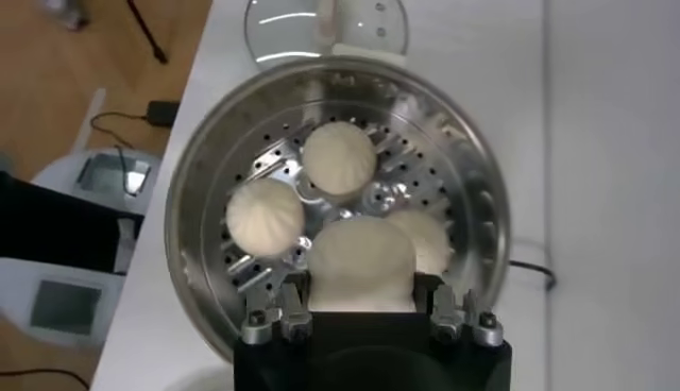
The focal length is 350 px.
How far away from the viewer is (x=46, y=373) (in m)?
1.10

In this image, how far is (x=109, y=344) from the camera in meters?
0.46

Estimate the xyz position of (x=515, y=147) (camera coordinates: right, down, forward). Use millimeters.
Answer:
(284, -82, 572)

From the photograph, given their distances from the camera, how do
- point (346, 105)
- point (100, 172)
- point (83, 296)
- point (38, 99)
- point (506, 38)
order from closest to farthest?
point (346, 105)
point (506, 38)
point (83, 296)
point (100, 172)
point (38, 99)

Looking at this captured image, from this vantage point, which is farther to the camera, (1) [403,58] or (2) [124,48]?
(2) [124,48]

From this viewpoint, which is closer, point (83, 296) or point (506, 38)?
point (506, 38)

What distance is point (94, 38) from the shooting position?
1463 mm

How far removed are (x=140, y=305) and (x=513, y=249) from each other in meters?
0.54

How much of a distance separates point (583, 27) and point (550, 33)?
7.6cm

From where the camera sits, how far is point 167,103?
52.50 inches

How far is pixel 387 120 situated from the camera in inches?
15.51

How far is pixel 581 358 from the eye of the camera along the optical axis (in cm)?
44.0

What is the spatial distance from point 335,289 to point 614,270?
37.9cm

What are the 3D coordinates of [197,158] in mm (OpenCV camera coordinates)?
(-134, -35, 317)

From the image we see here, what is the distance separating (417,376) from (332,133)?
262 mm

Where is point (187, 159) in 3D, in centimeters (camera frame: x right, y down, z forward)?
(-13.8, -3.3, 30.5)

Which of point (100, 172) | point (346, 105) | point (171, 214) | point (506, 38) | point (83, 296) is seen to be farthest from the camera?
point (100, 172)

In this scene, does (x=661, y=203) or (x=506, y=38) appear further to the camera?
(x=506, y=38)

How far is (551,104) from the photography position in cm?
59.5

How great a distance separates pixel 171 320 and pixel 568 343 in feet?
1.76

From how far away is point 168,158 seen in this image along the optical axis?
53.2 centimetres

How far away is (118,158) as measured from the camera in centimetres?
106.9

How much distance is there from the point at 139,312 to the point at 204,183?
25.3 cm
